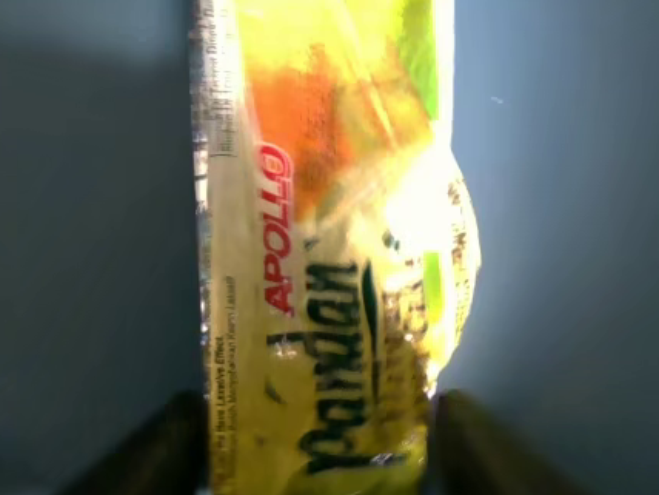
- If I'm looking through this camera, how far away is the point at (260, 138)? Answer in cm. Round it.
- Relative to the camera, the point at (260, 138) sits at a depth of 8 centimeters.
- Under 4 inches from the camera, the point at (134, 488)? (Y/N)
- Y
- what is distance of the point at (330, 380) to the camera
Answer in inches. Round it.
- From where the picture was taken, the point at (330, 380) is about 3 inches away.
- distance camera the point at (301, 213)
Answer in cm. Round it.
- From where the picture was taken, the point at (301, 213) is about 8 centimeters away.
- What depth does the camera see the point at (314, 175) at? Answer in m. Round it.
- The camera is separated from the point at (314, 175) by 0.08 meters.
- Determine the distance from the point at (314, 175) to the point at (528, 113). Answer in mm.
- The segment joining the point at (314, 175) and the point at (528, 113) has a length of 64 millimeters.
